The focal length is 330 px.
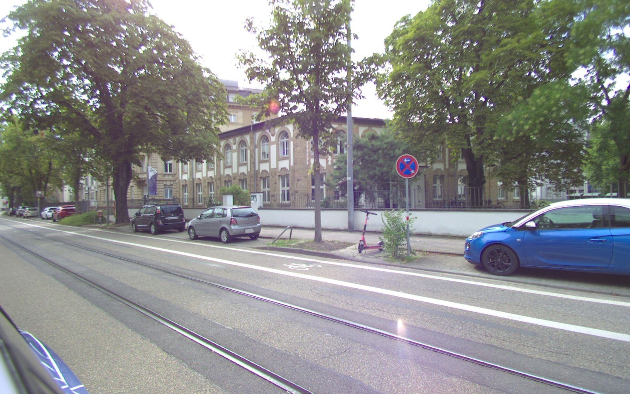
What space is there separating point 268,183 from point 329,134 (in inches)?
773

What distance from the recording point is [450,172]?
99.1 feet

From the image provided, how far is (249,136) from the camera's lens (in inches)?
1152

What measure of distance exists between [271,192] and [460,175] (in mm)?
17828

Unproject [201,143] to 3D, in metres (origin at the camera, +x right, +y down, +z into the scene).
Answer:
(-6.24, -2.95, 18.91)

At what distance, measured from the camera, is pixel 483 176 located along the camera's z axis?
21214 millimetres

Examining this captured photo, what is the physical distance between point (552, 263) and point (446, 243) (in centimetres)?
443

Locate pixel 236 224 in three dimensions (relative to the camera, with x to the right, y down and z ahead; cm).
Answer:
(-289, 108, 1280)

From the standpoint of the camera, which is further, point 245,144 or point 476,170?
point 245,144

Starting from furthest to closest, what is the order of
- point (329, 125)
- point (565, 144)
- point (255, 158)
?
point (255, 158) > point (565, 144) > point (329, 125)

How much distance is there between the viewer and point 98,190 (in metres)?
59.0

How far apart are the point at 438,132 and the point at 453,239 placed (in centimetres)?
1063

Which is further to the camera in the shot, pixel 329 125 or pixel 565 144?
pixel 565 144

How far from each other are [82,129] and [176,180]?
15909 mm

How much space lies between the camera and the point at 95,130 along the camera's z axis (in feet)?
74.6

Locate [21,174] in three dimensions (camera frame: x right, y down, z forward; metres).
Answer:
(-38.60, -2.75, 43.76)

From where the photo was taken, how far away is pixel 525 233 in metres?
6.25

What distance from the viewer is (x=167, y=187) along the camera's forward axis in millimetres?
46957

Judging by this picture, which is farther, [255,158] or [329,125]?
[255,158]

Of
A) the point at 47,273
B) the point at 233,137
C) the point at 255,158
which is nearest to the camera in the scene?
the point at 47,273

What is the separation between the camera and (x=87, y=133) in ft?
77.4

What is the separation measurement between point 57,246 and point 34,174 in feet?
134

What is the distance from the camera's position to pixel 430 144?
19951 mm
